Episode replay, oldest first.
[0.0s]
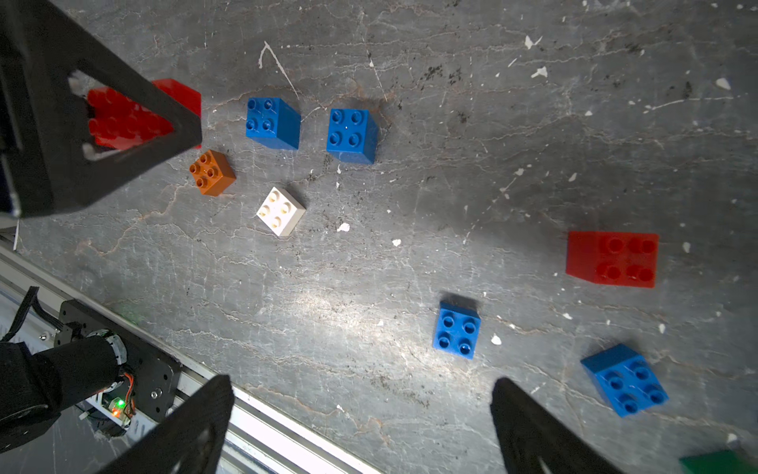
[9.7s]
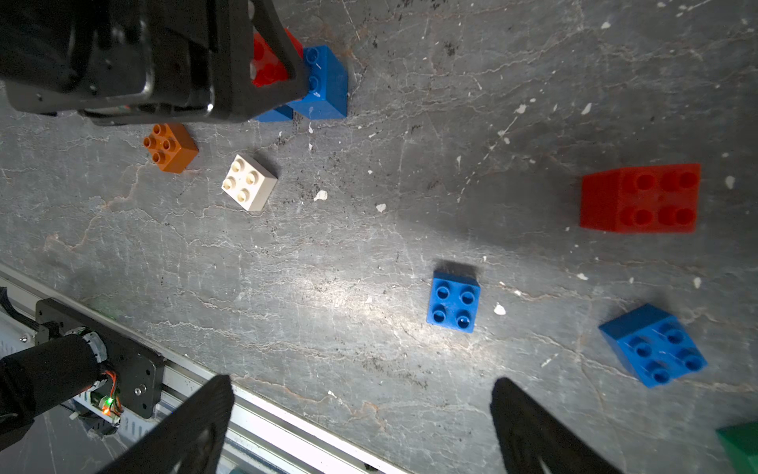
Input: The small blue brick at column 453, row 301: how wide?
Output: 31mm
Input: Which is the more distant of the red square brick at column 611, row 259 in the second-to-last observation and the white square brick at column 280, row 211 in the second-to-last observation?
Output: The white square brick
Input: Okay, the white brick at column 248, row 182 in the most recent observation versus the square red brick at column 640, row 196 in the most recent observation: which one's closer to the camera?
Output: The square red brick
